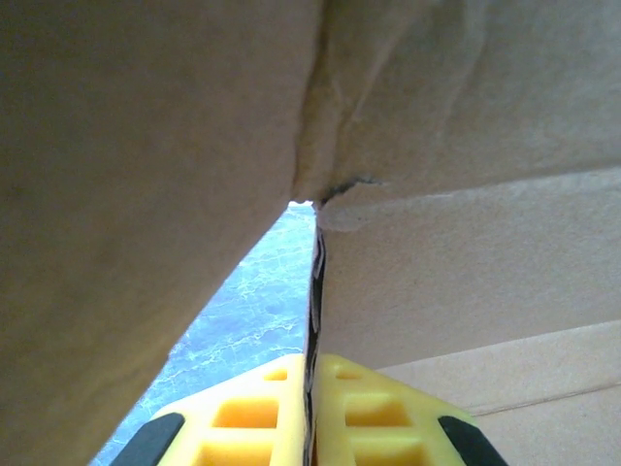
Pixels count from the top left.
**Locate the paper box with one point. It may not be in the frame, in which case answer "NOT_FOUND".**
(466, 282)

